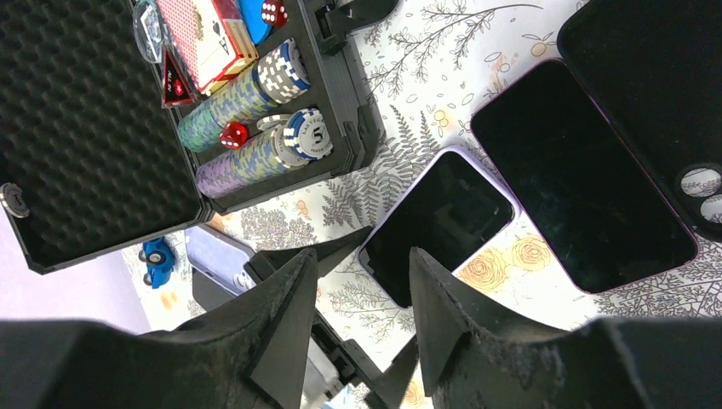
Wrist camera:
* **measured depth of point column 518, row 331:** 0.066 m
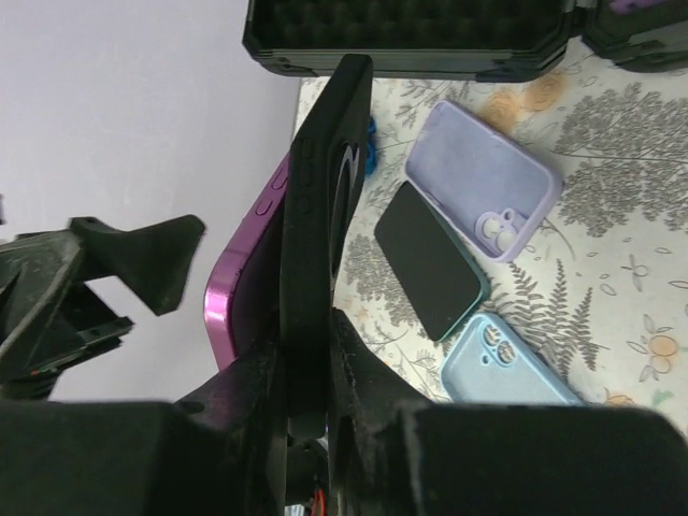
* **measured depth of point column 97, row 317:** 0.291 m
